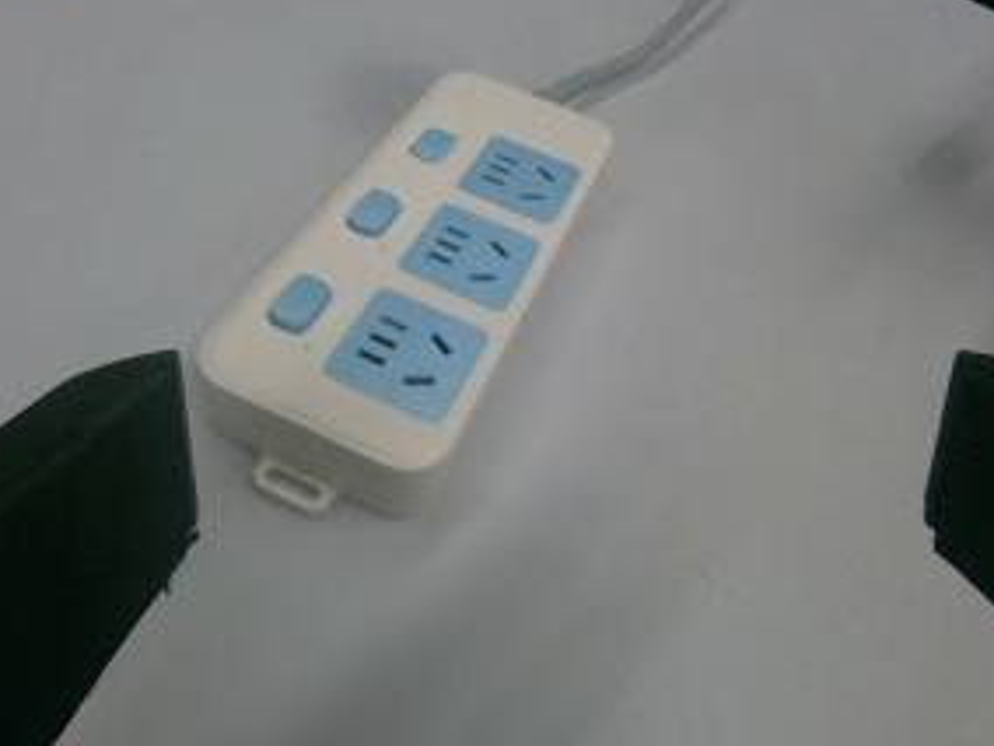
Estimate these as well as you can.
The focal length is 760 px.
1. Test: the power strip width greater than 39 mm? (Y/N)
Y
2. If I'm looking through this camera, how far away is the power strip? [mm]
201
